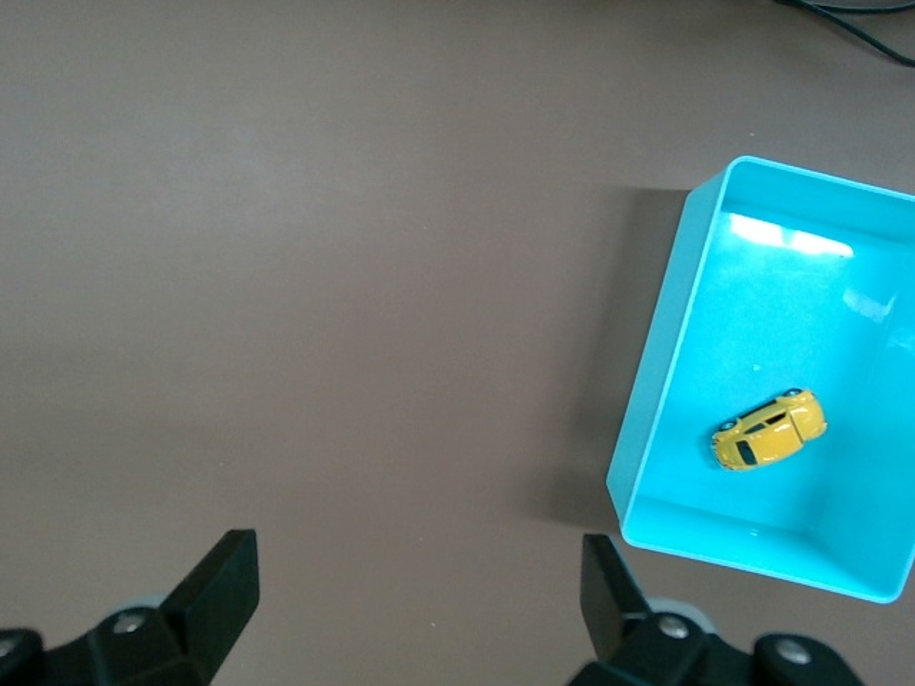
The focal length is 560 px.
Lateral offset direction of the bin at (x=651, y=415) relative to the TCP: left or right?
right
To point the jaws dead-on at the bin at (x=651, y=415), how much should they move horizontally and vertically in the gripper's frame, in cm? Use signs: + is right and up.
(17.1, -3.2)
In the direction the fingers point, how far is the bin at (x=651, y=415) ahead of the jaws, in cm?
28.9
